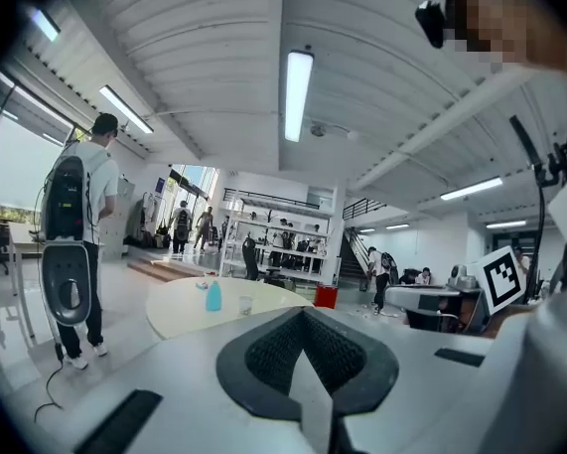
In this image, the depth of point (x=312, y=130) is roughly 5 ft.
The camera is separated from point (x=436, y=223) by 11 ft.
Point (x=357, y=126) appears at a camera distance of 6 ft.
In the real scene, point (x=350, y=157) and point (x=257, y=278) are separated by 9 ft, point to point.
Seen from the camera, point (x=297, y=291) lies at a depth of 8 ft.
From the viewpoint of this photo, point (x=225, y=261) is 8 ft away.
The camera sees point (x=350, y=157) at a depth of 8 ft.
